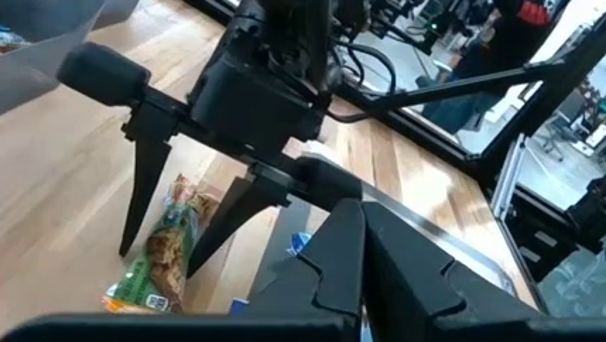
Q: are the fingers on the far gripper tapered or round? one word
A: Tapered
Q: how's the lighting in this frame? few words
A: Bright, with glare on the tabletop
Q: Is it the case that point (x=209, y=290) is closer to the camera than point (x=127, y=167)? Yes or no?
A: yes
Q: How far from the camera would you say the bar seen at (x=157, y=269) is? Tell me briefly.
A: The distance between the lens and the bar seen at (x=157, y=269) is 0.273 meters.
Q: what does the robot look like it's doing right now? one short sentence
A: A robot gripper is positioned around a snack packet on the table, seemingly to pick it up.
